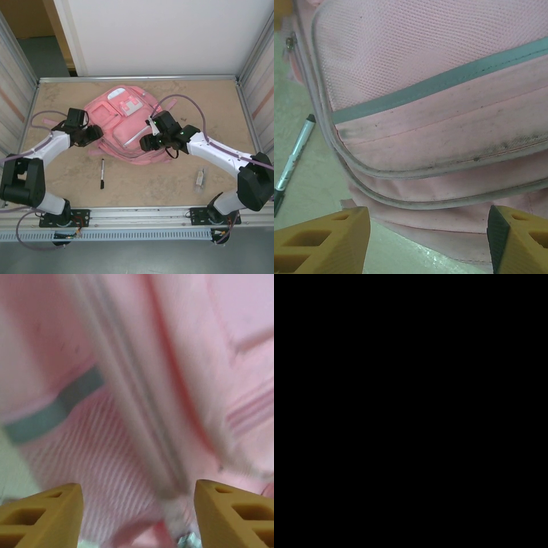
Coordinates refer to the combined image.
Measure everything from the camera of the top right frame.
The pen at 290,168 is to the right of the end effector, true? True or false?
false

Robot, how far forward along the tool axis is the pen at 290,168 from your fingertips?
roughly 0.160 m

